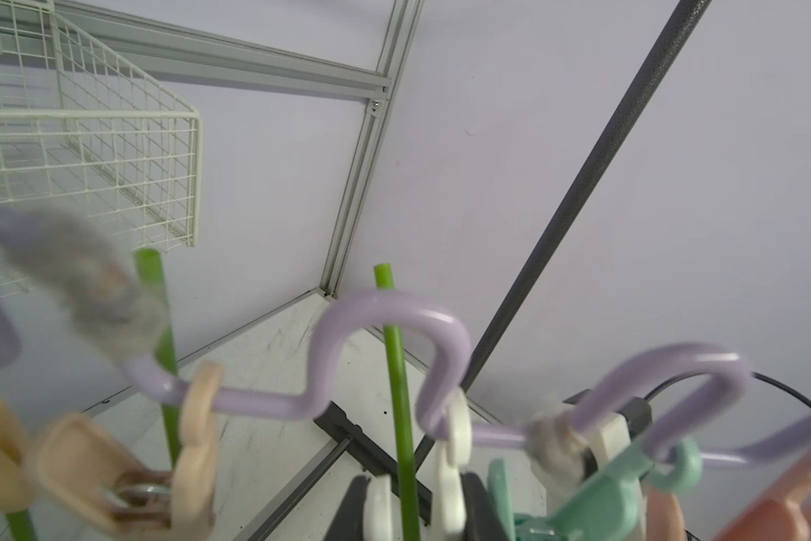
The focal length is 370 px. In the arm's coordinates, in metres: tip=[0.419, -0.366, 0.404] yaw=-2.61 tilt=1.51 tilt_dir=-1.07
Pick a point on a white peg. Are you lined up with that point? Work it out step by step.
White peg: pixel (448, 464)
Spot straight below the gripper: (418, 495)
Error right in the image ≈ 0.003 m
Error up in the image ≈ -0.002 m
Image right, in the arm's axes = (cos(yaw), sin(yaw)) = (cos(-2.61), sin(-2.61)) = (-0.862, -0.507)
Image up, in the arm's axes = (-sin(yaw), cos(yaw)) = (0.507, -0.862)
Move = error right × image right + error up × image up = 0.003 × (-0.862, -0.507) + (-0.002) × (0.507, -0.862) = (-0.004, 0.000) m
Goal = tip + move = (0.419, -0.366) + (-0.004, 0.000) = (0.415, -0.366) m
Distance to move = √((-0.004)² + 0.000²) = 0.004 m
Lined up (within 0.02 m)? 0.004 < 0.02, so yes
